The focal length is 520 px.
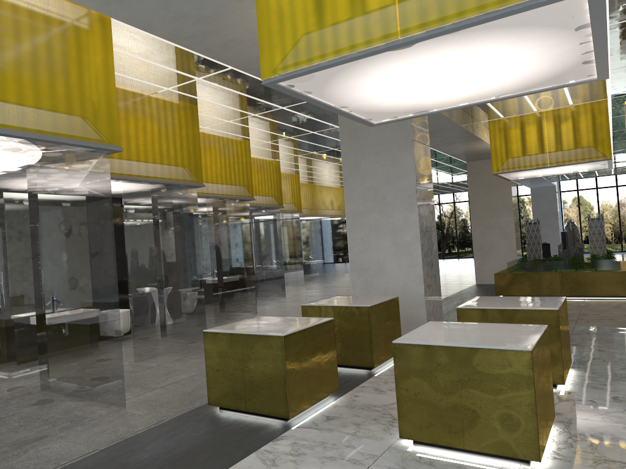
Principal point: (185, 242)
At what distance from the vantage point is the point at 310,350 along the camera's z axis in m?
7.08

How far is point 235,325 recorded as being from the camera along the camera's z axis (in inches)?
301

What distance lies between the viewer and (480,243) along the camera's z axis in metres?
22.7

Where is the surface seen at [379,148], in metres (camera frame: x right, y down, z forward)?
(4.34, -2.12, 11.71)

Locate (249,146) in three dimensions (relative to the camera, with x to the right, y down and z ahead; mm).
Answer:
(2177, -3263, 17792)

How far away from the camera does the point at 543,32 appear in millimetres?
4977

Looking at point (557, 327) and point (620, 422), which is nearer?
point (620, 422)

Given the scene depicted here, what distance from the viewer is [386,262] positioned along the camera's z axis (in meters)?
11.7

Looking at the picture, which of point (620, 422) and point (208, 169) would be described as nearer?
point (620, 422)

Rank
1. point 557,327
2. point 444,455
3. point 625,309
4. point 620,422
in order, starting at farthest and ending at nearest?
1. point 625,309
2. point 557,327
3. point 620,422
4. point 444,455

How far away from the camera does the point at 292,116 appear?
585 inches

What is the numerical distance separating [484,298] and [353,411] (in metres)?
3.55

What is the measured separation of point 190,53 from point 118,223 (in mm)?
6402

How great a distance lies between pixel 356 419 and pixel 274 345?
4.60 feet

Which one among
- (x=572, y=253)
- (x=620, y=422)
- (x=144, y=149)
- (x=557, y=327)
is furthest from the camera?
(x=572, y=253)

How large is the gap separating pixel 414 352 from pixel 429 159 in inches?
316

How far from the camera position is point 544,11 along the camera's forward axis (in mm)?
4514

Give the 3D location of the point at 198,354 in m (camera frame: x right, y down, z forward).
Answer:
(0.26, 2.46, 11.44)

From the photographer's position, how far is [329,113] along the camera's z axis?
14.7 metres

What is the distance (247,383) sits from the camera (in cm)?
692

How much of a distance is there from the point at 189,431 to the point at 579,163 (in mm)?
15711

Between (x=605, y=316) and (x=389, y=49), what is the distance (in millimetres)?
11908

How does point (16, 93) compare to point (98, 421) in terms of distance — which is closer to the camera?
point (16, 93)
